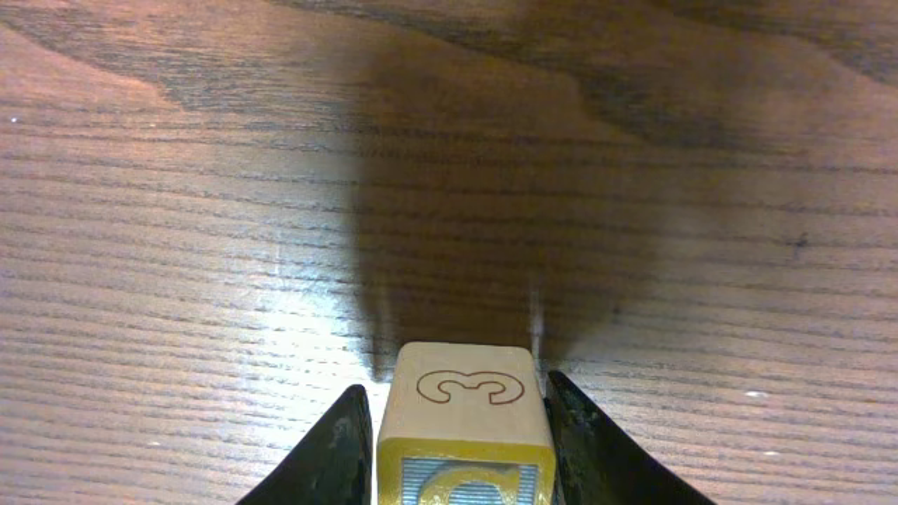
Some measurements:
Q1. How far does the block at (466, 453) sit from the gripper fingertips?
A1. Measured from the fingertips, the block at (466, 453) is 0.9 inches away.

